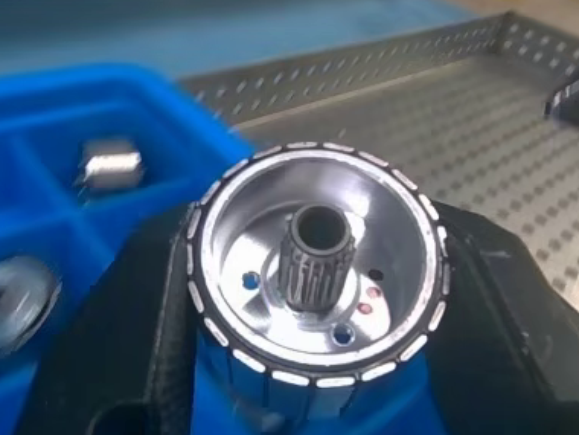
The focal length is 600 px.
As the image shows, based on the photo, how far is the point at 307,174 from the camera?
0.093m

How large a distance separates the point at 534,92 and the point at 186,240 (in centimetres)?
47.4

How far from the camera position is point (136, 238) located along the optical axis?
86 mm

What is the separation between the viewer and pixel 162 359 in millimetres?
65

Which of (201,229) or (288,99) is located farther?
(288,99)

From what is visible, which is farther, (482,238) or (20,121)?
(20,121)

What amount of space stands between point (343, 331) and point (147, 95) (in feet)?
0.610

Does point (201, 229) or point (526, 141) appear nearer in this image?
point (201, 229)

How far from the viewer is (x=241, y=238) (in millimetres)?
92

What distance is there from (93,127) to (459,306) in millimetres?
199

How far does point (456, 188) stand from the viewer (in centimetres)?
34.8

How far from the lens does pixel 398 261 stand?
0.088m

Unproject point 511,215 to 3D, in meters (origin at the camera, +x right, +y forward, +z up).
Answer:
(0.121, 0.338, 0.001)

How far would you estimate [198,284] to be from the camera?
8.2 cm

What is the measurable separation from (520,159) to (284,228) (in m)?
0.337

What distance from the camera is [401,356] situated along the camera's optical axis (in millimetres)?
80

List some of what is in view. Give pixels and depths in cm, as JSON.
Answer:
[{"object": "roller", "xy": [316, 283], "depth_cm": 8.2}]

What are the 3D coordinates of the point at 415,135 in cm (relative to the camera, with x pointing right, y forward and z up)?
(8.1, 39.1, 5.4)
